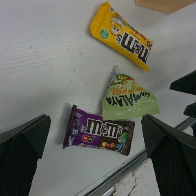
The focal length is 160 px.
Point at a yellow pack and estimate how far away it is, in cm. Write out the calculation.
Pixel: (121, 35)
Edges: (94, 15), (150, 51)
Span in pixels = √((150 − 94)² + (51 − 15)²) = 67 px
Real span ≈ 12.0 cm
Distance from the camera = focal length × real span ÷ span in pixels = 160 × 12.0 ÷ 67 = 28.7 cm
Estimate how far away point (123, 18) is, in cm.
29.1
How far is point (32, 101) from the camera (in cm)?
21.1
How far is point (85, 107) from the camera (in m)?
0.254
